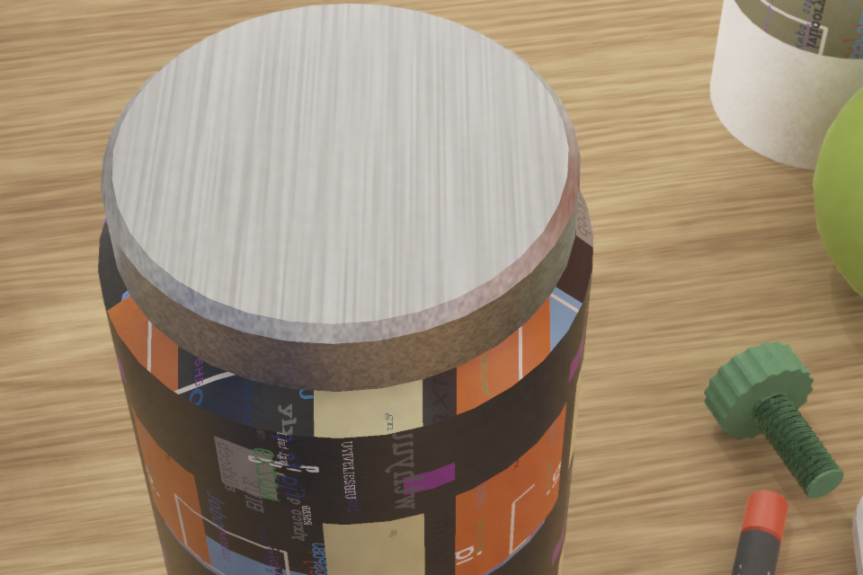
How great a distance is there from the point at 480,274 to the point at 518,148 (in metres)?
0.027

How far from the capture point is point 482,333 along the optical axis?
9.58 inches

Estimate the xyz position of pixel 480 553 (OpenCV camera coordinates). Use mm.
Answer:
(8, 45, 282)

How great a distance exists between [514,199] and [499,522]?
0.060m

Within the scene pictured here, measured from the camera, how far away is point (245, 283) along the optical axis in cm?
23.9

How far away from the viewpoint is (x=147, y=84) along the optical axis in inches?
10.51

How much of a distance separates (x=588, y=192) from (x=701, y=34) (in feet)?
0.246

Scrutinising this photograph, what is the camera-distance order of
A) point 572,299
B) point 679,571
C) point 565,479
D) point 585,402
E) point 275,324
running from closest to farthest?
point 275,324, point 572,299, point 565,479, point 679,571, point 585,402

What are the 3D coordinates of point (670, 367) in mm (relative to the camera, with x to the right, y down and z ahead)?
(59, 20, 409)

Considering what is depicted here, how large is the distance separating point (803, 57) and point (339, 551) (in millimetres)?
218

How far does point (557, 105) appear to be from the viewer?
26.4 centimetres

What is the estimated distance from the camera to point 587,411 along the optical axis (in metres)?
0.400

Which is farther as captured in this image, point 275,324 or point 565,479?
point 565,479

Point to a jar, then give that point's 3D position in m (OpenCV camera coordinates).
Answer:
[350,298], at (-0.012, 0.002, 0.237)

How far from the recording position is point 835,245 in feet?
1.307

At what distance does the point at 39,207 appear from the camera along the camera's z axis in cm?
44.6

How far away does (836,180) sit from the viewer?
15.47 inches

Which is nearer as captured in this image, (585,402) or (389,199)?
(389,199)
